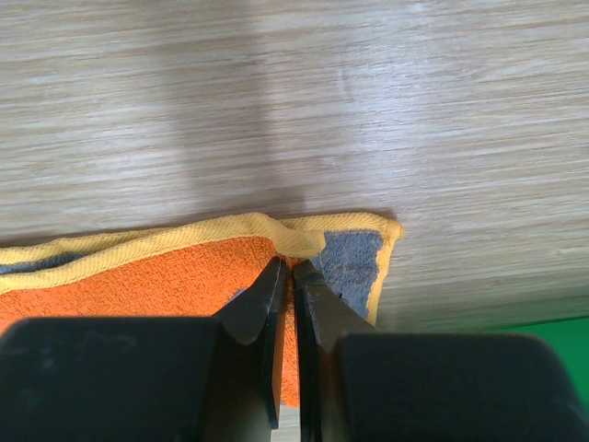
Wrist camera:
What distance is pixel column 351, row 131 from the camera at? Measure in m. Around 0.135 m
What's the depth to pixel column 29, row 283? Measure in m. Around 0.156 m
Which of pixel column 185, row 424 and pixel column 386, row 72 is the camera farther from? Pixel column 386, row 72
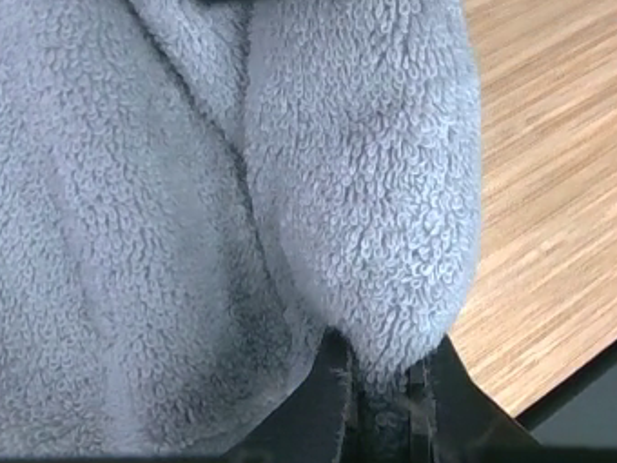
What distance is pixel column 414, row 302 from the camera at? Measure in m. Around 0.111 m
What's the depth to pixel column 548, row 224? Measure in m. Around 0.184 m
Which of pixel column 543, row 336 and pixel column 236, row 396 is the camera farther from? Pixel column 543, row 336
